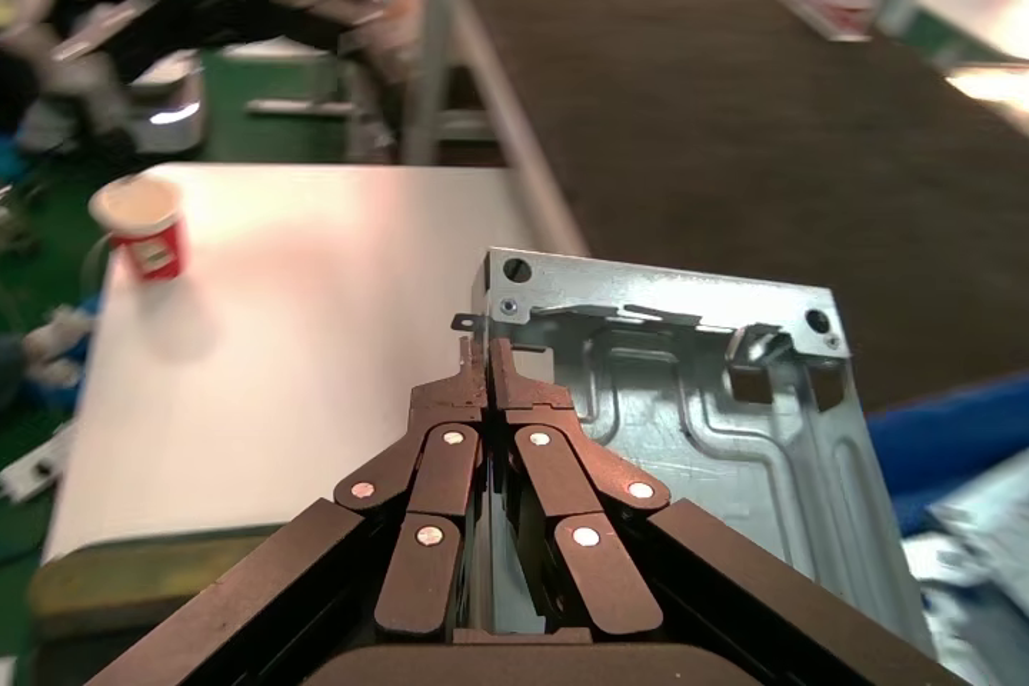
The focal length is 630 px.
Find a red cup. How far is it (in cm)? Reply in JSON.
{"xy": [135, 203], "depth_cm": 67.8}
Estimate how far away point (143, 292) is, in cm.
72.7
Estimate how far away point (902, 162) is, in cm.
58.6
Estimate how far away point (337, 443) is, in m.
0.607
